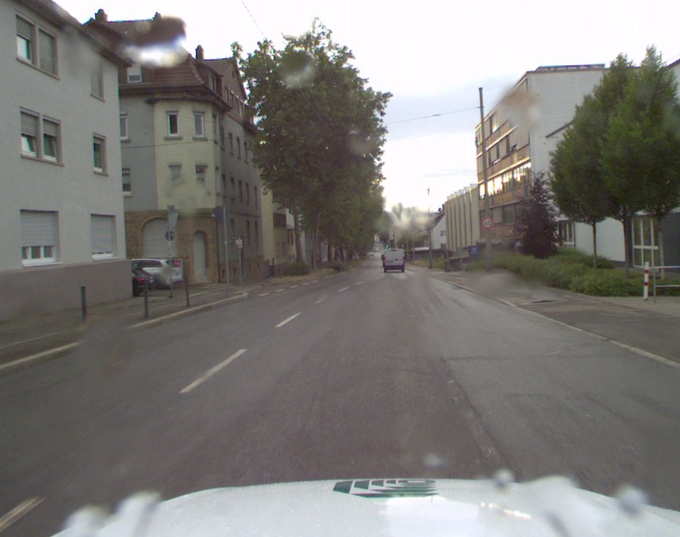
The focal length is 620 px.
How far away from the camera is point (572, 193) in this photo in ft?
72.4

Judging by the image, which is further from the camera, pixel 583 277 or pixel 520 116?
pixel 520 116

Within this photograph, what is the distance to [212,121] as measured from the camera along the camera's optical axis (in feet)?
125

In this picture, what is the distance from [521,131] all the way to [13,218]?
44.3m

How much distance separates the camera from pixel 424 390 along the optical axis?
660 cm

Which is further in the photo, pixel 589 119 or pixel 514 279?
pixel 514 279

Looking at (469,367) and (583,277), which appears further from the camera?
(583,277)

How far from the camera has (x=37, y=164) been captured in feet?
64.2

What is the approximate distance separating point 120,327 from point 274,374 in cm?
655

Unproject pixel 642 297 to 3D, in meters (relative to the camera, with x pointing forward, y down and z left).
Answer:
(16.63, 0.77, -8.34)

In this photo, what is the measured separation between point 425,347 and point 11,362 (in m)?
6.01

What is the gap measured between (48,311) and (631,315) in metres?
16.5

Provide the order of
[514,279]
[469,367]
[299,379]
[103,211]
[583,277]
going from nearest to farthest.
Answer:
[299,379], [469,367], [583,277], [103,211], [514,279]

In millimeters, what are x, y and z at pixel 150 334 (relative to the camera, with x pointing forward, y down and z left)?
(12806, 1282, 3740)

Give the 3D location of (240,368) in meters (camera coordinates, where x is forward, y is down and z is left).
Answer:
(8.24, 1.27, 1.25)

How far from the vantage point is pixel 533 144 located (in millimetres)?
50191

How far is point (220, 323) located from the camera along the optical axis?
46.6 feet

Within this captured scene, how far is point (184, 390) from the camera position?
7.25 m

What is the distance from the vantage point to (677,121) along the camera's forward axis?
18130 mm

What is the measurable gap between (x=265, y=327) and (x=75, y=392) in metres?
5.78

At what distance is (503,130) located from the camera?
60.8 metres

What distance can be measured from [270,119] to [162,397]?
3059 centimetres

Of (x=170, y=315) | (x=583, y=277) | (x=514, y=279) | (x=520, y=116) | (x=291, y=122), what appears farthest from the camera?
(x=520, y=116)
